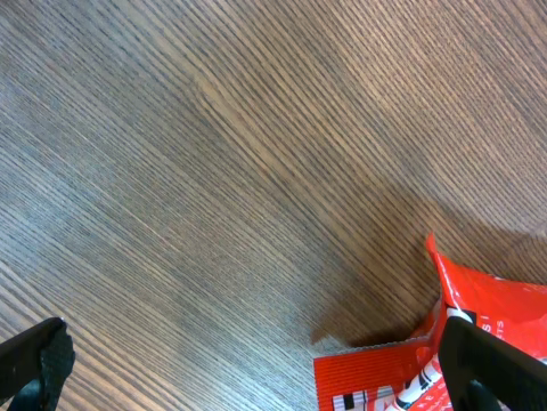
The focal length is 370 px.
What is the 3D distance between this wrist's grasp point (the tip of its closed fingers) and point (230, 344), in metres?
0.109

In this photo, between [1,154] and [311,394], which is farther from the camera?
[311,394]

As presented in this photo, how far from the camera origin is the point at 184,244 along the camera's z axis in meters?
0.176

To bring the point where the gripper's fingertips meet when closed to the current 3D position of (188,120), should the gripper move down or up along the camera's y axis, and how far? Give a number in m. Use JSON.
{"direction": "up", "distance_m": 0.071}

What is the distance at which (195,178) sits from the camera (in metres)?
0.167

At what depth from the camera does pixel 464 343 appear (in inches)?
3.38

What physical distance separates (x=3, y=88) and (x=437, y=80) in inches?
7.24

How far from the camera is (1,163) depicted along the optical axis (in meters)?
0.158

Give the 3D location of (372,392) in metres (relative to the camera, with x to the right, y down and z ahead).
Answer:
(0.043, 0.082, 0.164)

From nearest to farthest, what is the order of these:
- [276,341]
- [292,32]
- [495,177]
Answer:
[292,32] < [495,177] < [276,341]

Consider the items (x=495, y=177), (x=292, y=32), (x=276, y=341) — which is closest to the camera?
(x=292, y=32)

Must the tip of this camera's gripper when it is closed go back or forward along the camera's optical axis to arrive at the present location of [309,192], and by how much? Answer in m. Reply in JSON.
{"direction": "forward", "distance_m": 0.077}

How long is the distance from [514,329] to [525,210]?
6.3 centimetres

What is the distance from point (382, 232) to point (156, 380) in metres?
0.145

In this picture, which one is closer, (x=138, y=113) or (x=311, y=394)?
(x=138, y=113)

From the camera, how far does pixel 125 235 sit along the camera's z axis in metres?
0.173

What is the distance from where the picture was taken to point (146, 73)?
0.152 metres

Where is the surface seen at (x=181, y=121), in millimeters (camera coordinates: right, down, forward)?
(-40, -36, 159)

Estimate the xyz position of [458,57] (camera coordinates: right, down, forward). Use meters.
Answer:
(0.078, -0.062, 0.159)

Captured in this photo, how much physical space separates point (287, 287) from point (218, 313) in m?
0.038

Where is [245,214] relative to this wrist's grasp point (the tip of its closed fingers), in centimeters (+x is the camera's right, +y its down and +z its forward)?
(-0.8, -3.0, 7.8)

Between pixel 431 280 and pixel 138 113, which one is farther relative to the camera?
pixel 431 280

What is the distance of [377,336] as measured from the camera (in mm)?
199

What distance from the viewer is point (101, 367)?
195 millimetres

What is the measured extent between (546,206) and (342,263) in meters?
0.102

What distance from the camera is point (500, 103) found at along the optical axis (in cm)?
16.6

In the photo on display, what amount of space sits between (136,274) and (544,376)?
0.529 ft
